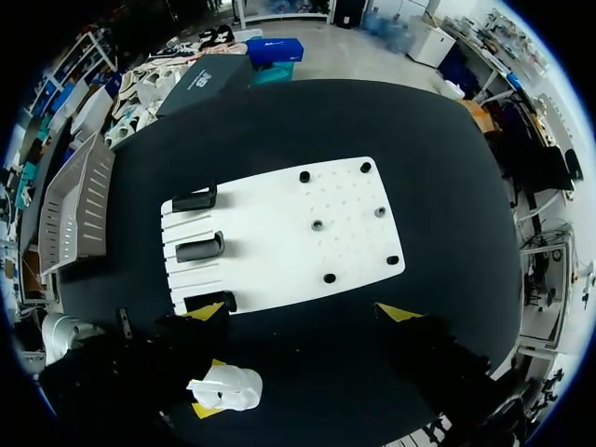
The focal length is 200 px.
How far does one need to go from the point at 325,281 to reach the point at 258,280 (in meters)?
0.075

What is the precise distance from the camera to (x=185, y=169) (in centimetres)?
24.0

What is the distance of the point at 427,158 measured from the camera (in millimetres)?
256

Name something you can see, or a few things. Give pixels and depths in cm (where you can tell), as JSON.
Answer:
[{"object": "case", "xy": [226, 386]}, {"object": "board", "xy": [279, 234], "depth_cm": 22.1}]

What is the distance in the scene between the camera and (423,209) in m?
0.241

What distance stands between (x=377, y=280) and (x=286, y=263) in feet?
0.362

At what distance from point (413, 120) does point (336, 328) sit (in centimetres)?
35.9

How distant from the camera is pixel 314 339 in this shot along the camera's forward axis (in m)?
0.212

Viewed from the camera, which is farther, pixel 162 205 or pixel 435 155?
pixel 435 155

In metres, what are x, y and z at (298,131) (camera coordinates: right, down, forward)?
(-0.005, -0.145, 0.253)

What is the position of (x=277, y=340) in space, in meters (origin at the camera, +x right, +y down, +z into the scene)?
(-0.030, 0.128, 0.210)

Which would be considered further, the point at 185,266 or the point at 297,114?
the point at 297,114

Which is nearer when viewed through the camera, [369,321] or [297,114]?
[369,321]

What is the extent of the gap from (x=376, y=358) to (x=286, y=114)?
371 millimetres

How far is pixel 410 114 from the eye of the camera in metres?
0.272

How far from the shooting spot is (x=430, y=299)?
8.76 inches

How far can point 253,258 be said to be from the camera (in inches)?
8.50

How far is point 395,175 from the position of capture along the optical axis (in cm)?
24.7
